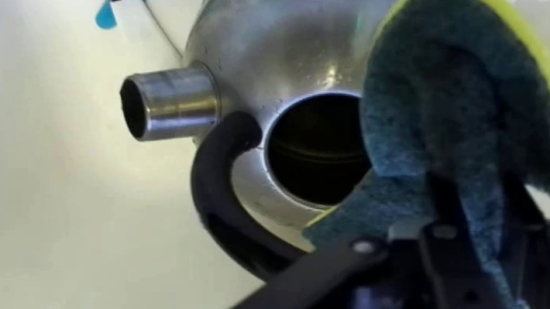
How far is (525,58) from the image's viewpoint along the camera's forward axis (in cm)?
12.5

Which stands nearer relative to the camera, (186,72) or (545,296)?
(545,296)

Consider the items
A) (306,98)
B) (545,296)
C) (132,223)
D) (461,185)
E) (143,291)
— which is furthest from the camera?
(132,223)

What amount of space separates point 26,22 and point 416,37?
324mm

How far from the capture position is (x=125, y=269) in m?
0.42

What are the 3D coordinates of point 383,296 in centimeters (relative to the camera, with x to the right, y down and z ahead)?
(2.3, 3.0, 11.7)

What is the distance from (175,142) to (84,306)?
13.1 centimetres

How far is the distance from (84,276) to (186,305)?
78 millimetres

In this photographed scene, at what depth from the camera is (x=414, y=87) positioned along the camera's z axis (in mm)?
146

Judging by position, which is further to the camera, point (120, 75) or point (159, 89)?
point (120, 75)

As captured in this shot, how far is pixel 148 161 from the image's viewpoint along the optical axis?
1.513 ft

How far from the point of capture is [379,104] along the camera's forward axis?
15.2 centimetres

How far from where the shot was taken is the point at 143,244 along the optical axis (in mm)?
436

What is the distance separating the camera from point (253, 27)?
0.30 m

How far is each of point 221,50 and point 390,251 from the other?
20.5 centimetres

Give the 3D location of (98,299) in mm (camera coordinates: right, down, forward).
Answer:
(-115, 97, 405)

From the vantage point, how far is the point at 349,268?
111 millimetres

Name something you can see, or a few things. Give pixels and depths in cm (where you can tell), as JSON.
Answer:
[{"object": "sponge", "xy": [409, 111], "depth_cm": 14.9}, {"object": "smooth black handle", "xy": [216, 196]}]
